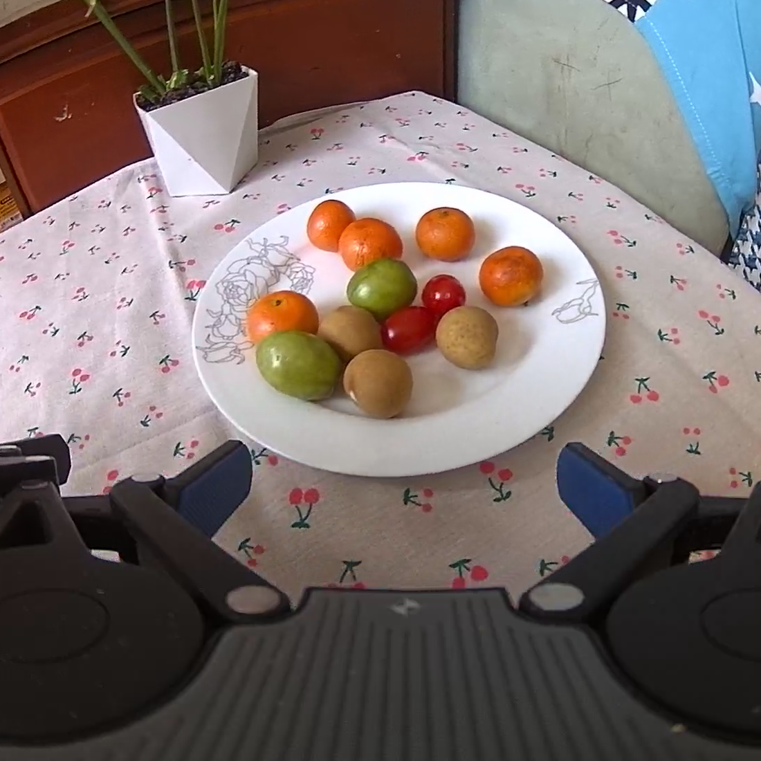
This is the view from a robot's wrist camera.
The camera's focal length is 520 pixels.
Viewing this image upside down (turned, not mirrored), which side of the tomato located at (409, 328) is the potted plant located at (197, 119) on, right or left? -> right
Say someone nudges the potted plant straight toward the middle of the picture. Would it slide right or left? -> right
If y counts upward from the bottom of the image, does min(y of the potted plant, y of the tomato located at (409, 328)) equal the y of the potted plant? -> no
